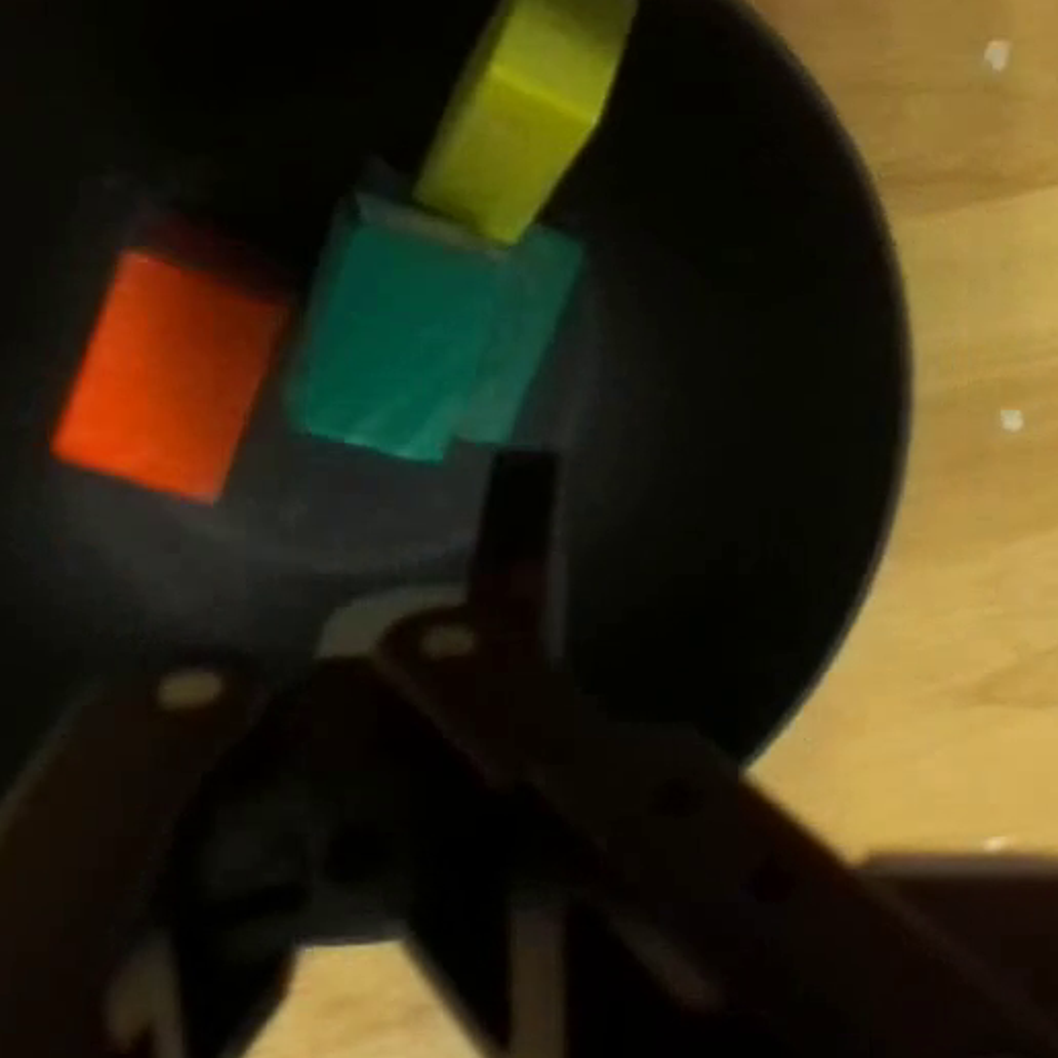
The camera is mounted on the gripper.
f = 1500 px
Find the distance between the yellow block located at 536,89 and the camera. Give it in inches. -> 8.5 in
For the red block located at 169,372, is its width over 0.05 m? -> no
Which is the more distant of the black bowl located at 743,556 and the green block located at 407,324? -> the black bowl
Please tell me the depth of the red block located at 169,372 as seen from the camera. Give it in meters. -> 0.237 m
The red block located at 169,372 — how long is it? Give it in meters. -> 0.040 m
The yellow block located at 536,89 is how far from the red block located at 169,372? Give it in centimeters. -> 7.5 cm
